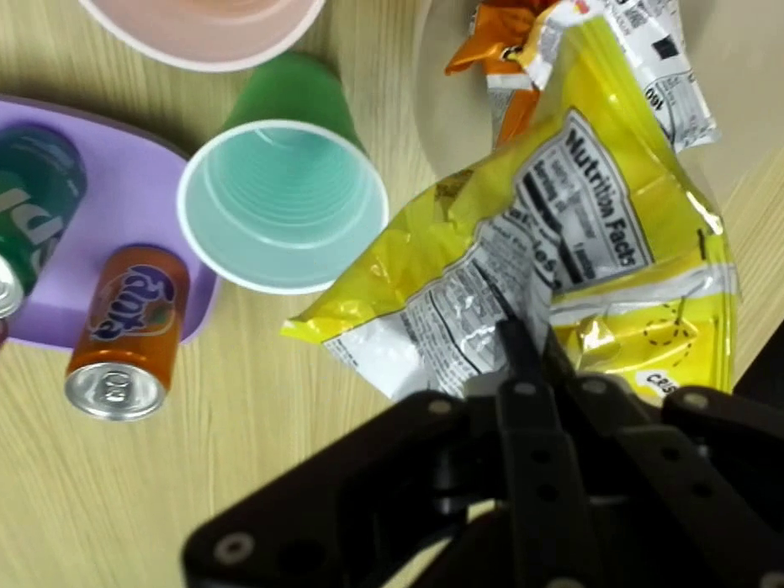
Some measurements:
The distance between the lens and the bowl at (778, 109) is 0.333 m.
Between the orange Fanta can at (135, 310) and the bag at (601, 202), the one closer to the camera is the bag.
